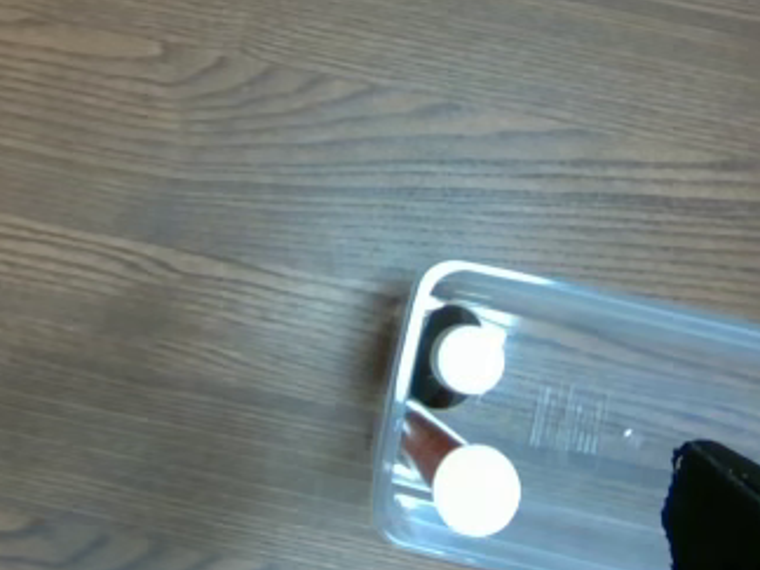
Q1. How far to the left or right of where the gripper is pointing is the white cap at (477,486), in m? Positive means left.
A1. -0.069

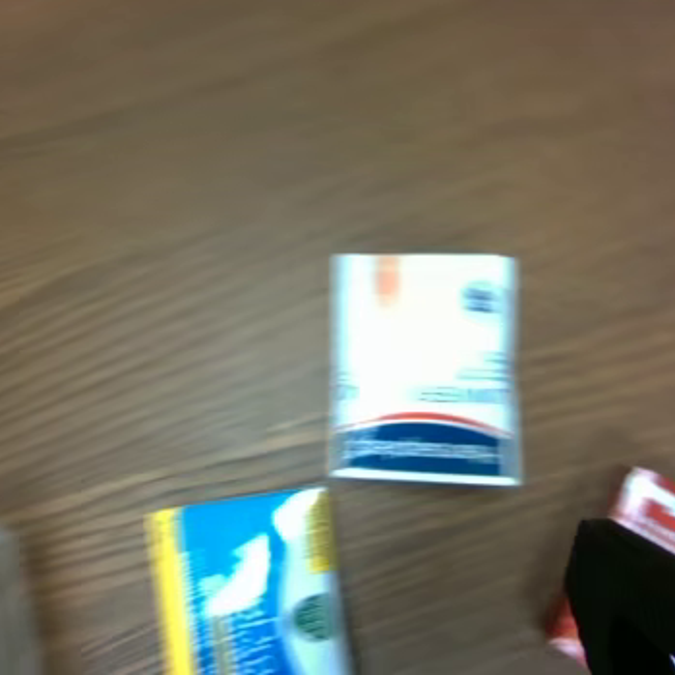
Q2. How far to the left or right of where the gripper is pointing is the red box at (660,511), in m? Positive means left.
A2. -0.172

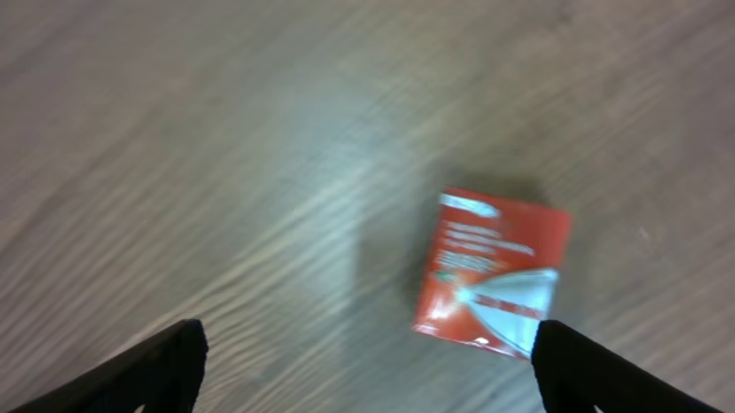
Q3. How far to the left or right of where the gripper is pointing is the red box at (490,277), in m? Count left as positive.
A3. -0.070

